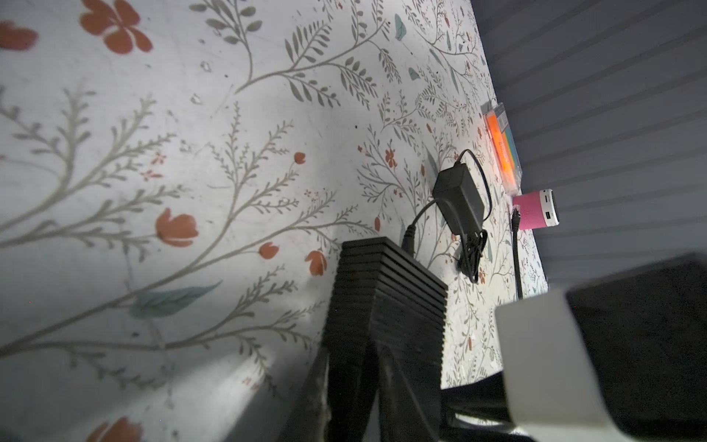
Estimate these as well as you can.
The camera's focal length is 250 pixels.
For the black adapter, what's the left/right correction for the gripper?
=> Right: 8.6 cm.
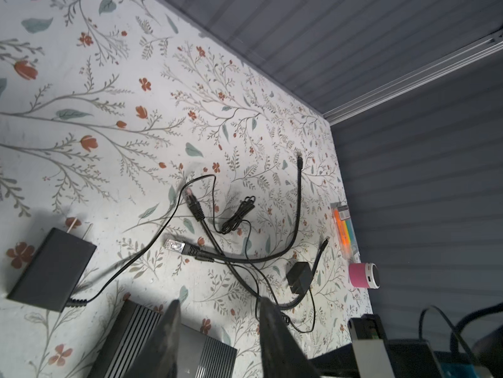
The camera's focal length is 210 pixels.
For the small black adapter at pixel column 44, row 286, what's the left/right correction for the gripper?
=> Left: 12.2 cm.
